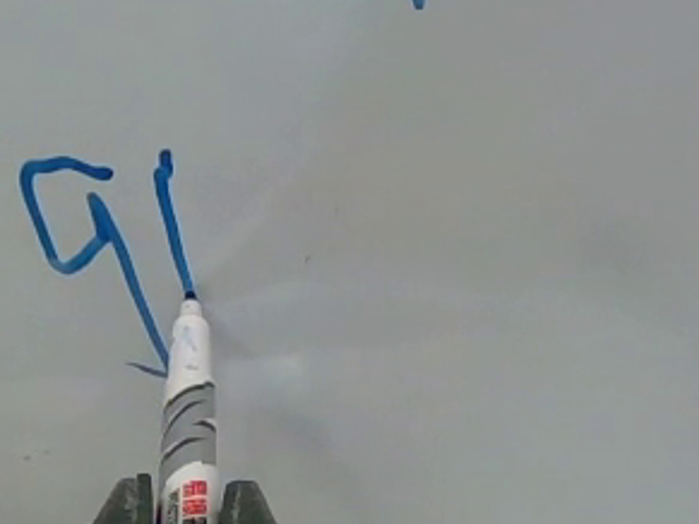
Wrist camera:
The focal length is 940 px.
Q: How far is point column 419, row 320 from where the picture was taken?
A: That's 0.199 m.
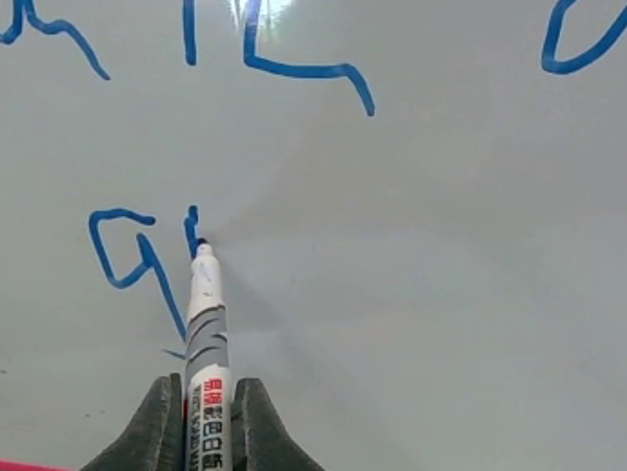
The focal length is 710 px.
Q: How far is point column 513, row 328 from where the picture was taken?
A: That's 0.205 m.
